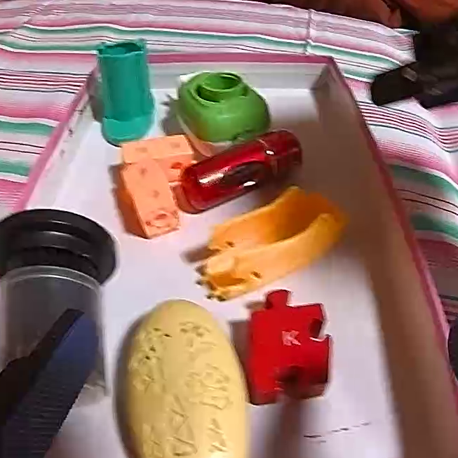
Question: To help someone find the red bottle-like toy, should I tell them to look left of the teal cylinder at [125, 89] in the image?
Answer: No

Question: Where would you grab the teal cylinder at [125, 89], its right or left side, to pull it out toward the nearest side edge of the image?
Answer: Left

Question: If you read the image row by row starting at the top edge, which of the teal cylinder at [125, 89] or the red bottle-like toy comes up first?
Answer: The teal cylinder

